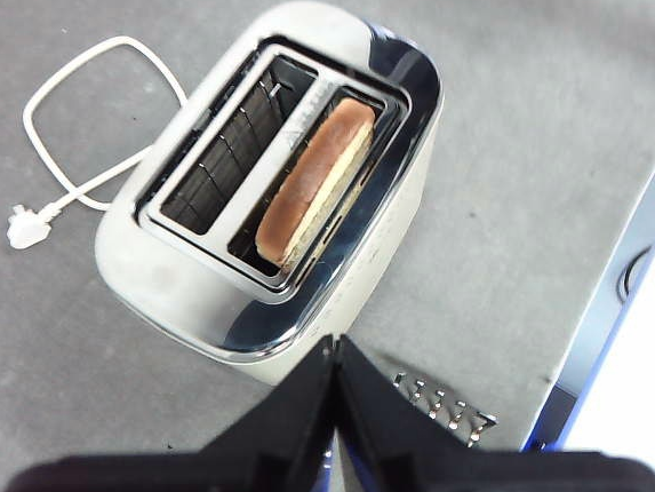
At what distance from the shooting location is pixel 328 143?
0.933 ft

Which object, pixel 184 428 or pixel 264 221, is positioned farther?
pixel 184 428

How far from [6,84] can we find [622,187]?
673 mm

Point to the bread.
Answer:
(316, 182)

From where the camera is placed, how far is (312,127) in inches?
13.72

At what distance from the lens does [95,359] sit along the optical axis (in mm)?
485

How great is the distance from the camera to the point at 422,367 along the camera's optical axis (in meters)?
0.462

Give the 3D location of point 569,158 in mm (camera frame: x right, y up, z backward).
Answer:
(243, 88, -521)

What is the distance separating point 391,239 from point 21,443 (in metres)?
0.372

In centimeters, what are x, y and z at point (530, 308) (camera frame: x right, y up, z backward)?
(18.6, -5.7, -47.3)

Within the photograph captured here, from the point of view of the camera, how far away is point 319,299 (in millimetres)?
308

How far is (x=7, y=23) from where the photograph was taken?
0.631m

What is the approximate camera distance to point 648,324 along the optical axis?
0.470 metres

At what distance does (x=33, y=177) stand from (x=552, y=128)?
544 mm

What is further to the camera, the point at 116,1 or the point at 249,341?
the point at 116,1

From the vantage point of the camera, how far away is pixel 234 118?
366mm

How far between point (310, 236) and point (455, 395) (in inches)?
8.95

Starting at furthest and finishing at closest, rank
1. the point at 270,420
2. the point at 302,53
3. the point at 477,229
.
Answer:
the point at 477,229 → the point at 302,53 → the point at 270,420
